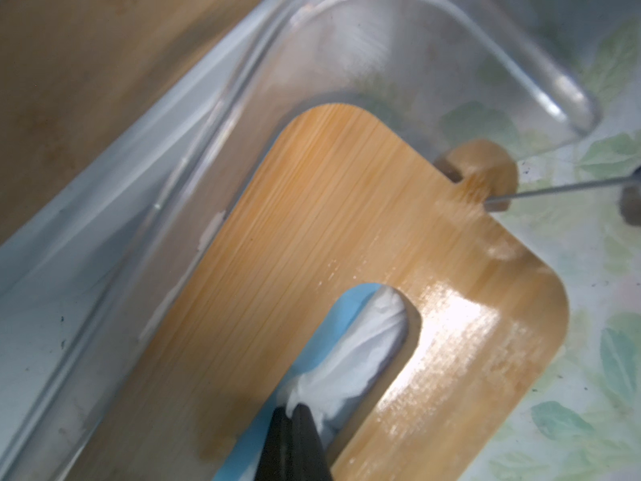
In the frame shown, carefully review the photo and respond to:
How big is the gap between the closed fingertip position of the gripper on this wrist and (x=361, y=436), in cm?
2.6

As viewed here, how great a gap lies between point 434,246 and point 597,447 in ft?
0.724

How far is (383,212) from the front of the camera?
3.44 inches

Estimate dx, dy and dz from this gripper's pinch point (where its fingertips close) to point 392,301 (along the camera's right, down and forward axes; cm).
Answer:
(3.3, -3.7, 0.1)

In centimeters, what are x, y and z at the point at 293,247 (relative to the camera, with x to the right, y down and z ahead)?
(-0.9, 0.3, 8.4)

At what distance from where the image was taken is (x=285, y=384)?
9.1 centimetres

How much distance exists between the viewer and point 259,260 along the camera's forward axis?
3.25 inches

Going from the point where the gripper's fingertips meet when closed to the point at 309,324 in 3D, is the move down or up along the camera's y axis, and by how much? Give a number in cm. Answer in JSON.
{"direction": "up", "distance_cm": 3.1}

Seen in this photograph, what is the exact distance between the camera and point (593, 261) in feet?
0.593

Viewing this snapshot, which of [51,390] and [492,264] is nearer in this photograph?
[492,264]

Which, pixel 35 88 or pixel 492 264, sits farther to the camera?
pixel 492 264

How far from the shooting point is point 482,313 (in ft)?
0.309

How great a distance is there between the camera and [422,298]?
0.091 m

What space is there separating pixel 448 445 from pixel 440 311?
47 mm

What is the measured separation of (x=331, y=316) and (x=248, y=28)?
0.264 ft

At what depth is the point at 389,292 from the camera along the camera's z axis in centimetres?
9.3

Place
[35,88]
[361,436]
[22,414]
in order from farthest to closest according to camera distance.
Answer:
1. [22,414]
2. [361,436]
3. [35,88]

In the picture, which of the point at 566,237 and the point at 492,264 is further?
the point at 566,237

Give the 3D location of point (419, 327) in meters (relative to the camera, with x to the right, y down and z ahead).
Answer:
(0.032, 0.027, 0.092)

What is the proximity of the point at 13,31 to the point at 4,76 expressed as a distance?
0.42 inches

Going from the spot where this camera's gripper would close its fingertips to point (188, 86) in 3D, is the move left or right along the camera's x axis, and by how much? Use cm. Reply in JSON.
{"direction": "left", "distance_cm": 2.5}

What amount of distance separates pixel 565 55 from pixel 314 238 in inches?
7.15

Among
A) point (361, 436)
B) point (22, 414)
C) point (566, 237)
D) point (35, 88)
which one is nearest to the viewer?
point (35, 88)

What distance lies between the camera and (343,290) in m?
0.088

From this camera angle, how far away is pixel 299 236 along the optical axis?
84 millimetres

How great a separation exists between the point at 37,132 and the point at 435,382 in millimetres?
137

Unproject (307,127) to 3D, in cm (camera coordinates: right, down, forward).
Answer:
(-0.4, -3.1, 8.1)
